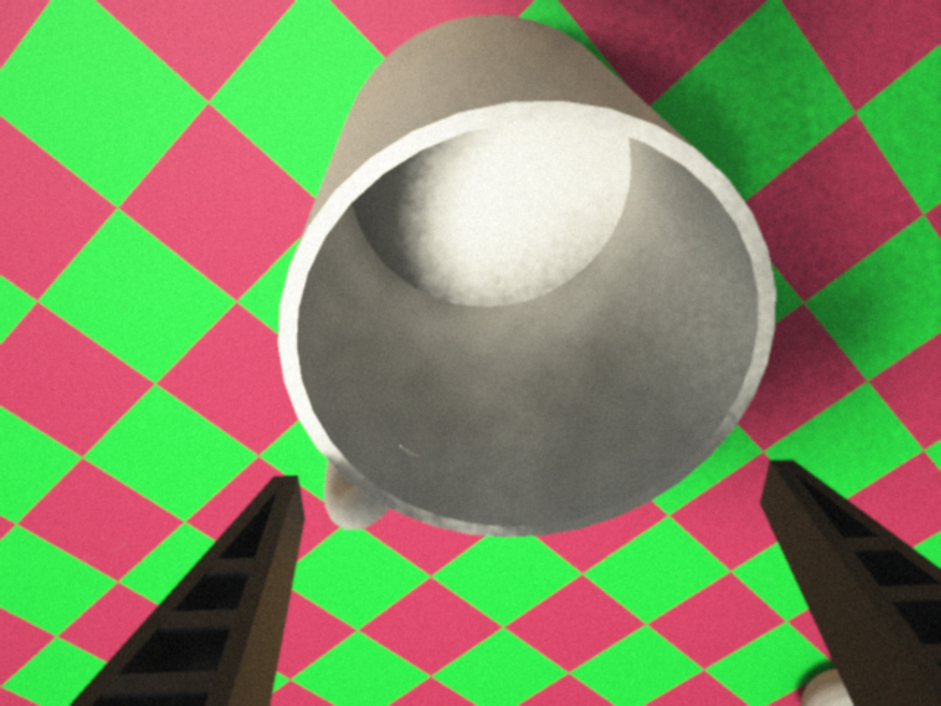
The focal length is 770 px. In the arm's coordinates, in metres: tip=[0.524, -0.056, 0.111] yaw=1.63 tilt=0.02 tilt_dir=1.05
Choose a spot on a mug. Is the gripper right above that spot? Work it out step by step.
Mug: pixel (518, 291)
Spot straight below the gripper: (492, 256)
Offset right in the picture ≈ 0.007 m
Offset up in the picture ≈ -0.012 m
Picture right, in the arm's axes = (cos(yaw), sin(yaw)) = (cos(1.63), sin(1.63)) = (-0.059, 0.998)
Picture up, in the arm's axes = (-sin(yaw), cos(yaw)) = (-0.998, -0.059)
Move = offset right × picture right + offset up × picture up = 0.007 × (-0.059, 0.998) + (-0.012) × (-0.998, -0.059) = (0.012, 0.008) m
Target = tip + move = (0.524, -0.056) + (0.012, 0.008) = (0.536, -0.048) m
Distance to move = √(0.012² + 0.008²) = 0.014 m
Lined up (within 0.02 m)? 0.014 < 0.02, so yes
